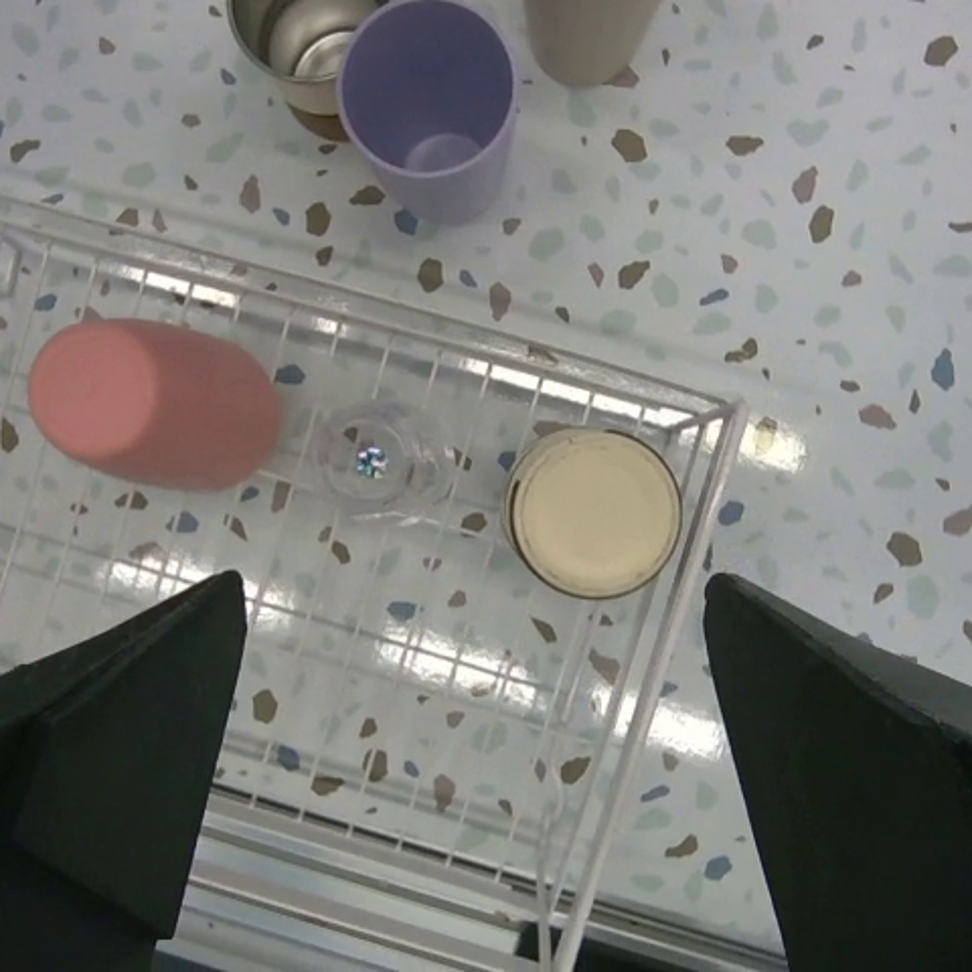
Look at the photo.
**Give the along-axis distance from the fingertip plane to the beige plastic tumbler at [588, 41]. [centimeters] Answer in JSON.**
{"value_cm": 33.1}

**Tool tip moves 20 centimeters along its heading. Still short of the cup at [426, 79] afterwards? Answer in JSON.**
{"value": true}

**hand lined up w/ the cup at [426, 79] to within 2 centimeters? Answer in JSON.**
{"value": false}

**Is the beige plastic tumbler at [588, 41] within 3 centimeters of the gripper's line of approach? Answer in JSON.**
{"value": false}

